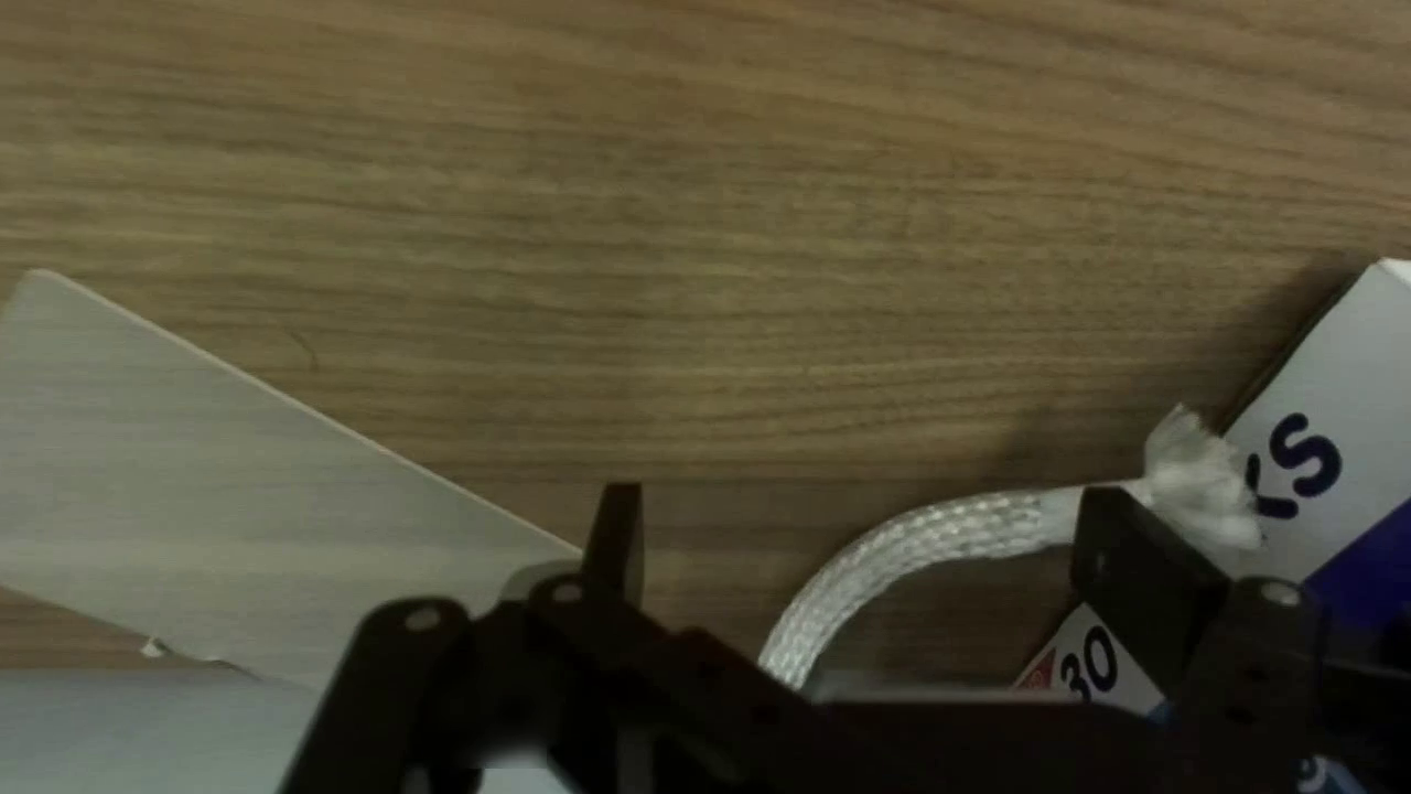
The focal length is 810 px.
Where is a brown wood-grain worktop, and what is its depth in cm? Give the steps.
Position in the image: (706, 277)
Endpoints: (160, 323), (1299, 323)
Size in pixels = 1299 - 160 = 1139 px
True size ≈ 22.3 cm
Depth = focal length · true size / size in pixels = 810 · 22.3 / 1139 = 15.9 cm
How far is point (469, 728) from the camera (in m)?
0.11
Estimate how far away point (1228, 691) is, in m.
0.09
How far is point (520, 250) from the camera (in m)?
0.14
